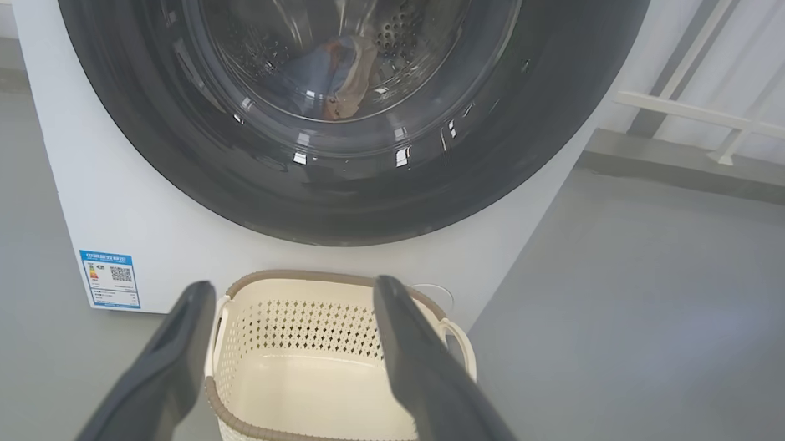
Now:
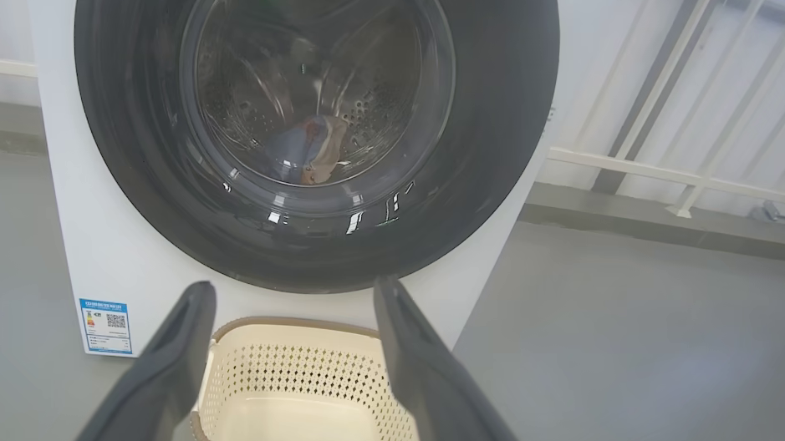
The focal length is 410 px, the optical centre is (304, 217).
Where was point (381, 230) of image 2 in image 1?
[420, 173]
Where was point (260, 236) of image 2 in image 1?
[279, 180]
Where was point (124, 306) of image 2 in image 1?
[128, 259]
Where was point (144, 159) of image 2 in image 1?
[140, 89]
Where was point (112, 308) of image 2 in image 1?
[116, 260]
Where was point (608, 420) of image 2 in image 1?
[645, 379]
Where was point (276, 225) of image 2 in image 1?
[300, 165]
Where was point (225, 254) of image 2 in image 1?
[239, 202]
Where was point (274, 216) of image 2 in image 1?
[298, 156]
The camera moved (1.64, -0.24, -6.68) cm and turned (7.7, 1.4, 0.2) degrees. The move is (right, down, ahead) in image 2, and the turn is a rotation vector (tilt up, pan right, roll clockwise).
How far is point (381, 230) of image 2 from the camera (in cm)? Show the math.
Same point in image 1: (420, 173)
Lens distortion: small
With the camera's turn undone = (420, 173) rotated by (-7.7, -1.4, -0.2) degrees = (409, 228)
Shift in x = 409 - 381 = 28 px
Pixels from centre = 409 - 304 = 105 px
Depth = (focal length * move right - pixels from centre * move ahead) / shift = (410 * 1.64 - 105 * (-6.68)) / 28 = (672.4 - (-701.4)) / 28 = 1373.8 / 28 = 49.1 cm
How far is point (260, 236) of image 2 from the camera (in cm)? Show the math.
Same point in image 1: (279, 180)
Lens distortion: small
With the camera's turn undone = (279, 180) rotated by (-7.7, -1.4, -0.2) degrees = (269, 235)
Shift in x = 269 - 260 = 9 px, too small to triangulate
Depth: about 48.9 cm
